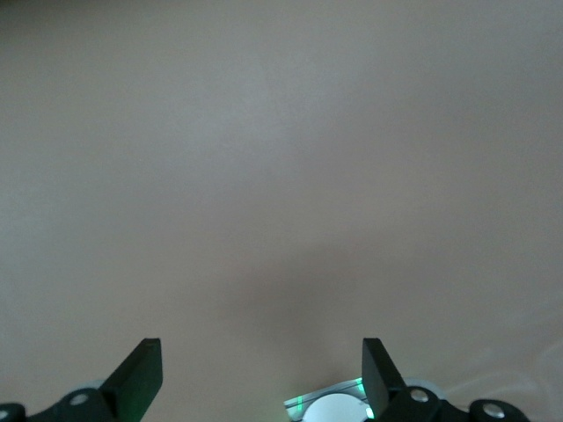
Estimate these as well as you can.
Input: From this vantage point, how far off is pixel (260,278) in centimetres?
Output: 66.6 cm
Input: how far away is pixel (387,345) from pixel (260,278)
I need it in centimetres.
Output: 29.2 cm
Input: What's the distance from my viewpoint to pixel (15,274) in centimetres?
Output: 66.5 cm
